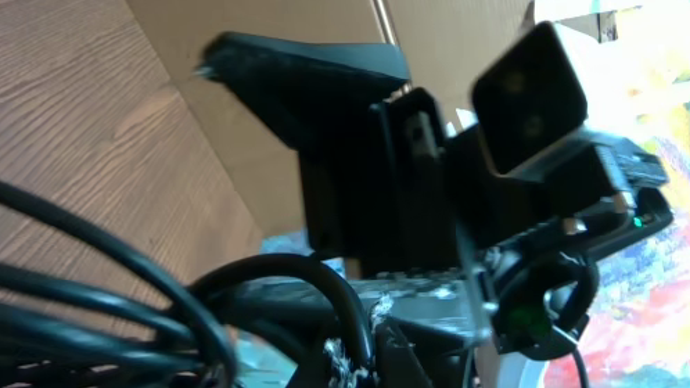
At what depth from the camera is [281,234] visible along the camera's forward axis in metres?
1.139

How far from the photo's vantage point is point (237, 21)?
84.0cm

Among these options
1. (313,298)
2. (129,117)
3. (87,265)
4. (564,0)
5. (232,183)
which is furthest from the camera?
(232,183)

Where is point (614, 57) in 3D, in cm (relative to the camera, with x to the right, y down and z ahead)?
(54.9, -27.8, 87.3)

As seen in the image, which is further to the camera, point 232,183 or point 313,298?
point 232,183

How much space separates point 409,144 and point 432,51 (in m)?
0.737

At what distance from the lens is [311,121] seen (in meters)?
0.190

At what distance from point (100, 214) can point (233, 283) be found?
0.599 meters

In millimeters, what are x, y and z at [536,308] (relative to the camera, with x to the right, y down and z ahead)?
(113, 67, 261)

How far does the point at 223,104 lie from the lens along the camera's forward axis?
937 mm

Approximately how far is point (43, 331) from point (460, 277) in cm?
11.5

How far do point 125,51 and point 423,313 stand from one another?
0.807 meters

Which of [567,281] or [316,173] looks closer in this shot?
[316,173]

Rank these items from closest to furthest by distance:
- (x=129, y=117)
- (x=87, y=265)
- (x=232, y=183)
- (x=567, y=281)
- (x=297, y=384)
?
1. (x=297, y=384)
2. (x=567, y=281)
3. (x=87, y=265)
4. (x=129, y=117)
5. (x=232, y=183)

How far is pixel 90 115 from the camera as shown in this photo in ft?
2.150

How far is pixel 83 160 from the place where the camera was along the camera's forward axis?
621 mm

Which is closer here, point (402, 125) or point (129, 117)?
point (402, 125)

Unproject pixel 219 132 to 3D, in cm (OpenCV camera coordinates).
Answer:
(-26.7, -13.3, 97.3)

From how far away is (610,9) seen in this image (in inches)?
32.21

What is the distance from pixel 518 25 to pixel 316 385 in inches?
36.05

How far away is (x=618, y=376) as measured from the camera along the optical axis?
1478 mm

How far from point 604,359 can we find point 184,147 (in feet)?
4.655

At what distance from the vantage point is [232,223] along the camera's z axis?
0.986 m
